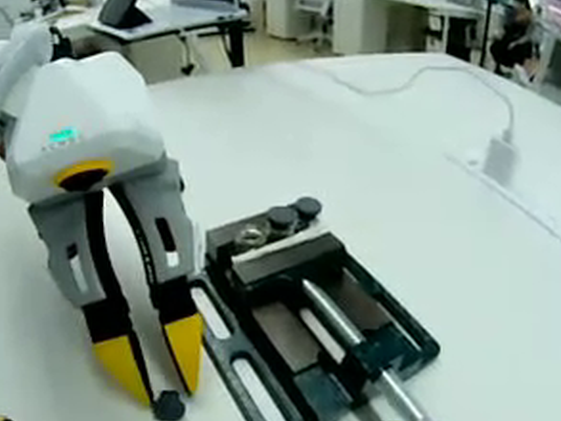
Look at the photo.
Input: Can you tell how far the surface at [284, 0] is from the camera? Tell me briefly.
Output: The surface at [284, 0] is at a depth of 390.4 cm.
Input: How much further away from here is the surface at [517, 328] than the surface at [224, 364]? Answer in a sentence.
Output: Seen from the camera, the surface at [517, 328] lies further off than the surface at [224, 364] by about 4.4 cm.
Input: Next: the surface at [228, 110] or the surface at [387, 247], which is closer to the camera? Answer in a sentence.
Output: From the camera's viewpoint, the closer of the surface at [228, 110] and the surface at [387, 247] is the surface at [387, 247].
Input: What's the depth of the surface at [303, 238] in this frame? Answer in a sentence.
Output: The surface at [303, 238] has a depth from the camera of 27.7 cm.
